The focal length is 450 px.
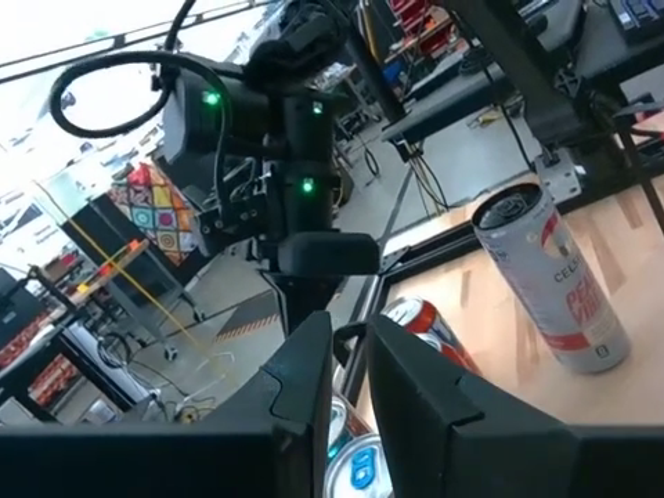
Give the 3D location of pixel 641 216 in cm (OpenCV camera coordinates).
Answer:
(37.0, -3.9, 55.3)

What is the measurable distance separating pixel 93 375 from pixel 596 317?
348.1 cm

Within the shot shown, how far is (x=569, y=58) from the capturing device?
89.9 cm

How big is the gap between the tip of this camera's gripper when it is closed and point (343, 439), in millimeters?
197

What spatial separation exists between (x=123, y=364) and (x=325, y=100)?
3453mm

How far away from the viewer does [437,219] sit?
894mm

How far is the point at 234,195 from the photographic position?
33.3 centimetres

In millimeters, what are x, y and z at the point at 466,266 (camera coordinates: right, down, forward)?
(206, 27, 699)

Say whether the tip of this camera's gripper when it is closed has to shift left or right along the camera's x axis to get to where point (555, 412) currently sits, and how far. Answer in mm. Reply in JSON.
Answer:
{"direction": "right", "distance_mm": 171}

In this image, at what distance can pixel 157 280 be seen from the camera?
445.6cm

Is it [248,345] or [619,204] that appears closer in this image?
[619,204]

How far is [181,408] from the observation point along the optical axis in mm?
2997

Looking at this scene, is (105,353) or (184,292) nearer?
(105,353)

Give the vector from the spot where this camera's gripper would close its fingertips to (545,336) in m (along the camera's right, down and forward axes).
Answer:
(0.169, 0.051, 0.262)

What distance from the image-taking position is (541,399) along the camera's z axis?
37.7 centimetres

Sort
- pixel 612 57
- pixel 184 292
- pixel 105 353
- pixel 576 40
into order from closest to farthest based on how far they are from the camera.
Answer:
pixel 612 57, pixel 576 40, pixel 105 353, pixel 184 292

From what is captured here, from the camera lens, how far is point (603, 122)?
577mm

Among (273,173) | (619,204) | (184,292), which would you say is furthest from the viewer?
(184,292)

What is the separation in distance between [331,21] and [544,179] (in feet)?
1.678

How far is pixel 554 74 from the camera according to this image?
1.851ft

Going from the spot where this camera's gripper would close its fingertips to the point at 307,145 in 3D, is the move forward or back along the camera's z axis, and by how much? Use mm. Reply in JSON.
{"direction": "forward", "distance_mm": 228}

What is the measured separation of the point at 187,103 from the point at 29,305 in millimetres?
3267

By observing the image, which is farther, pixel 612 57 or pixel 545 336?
pixel 612 57

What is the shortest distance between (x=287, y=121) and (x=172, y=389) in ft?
11.467

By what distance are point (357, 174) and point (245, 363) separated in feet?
8.572

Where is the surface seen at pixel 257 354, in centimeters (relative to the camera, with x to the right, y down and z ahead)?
(-50.0, 70.8, 297.3)

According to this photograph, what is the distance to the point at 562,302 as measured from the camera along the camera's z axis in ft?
1.108
